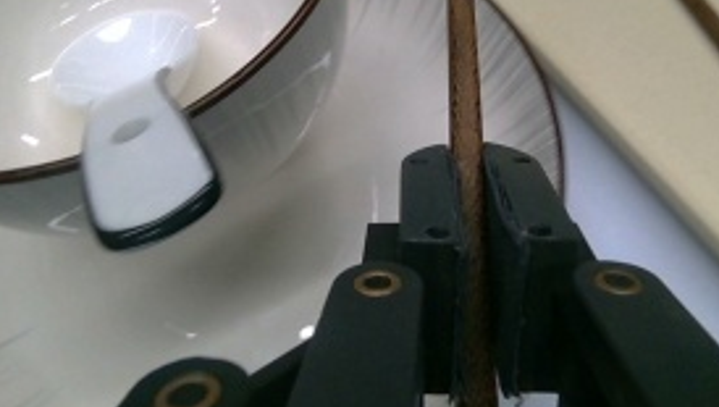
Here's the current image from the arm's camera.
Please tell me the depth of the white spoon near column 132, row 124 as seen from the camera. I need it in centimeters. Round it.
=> 9 centimeters
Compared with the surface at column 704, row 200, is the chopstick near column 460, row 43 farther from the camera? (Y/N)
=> N
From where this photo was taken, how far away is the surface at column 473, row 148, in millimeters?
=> 99 millimeters
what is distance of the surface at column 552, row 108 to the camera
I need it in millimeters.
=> 142 millimeters
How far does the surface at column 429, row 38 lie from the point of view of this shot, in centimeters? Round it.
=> 18 centimeters
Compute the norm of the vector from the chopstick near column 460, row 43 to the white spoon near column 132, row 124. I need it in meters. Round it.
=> 0.06 meters
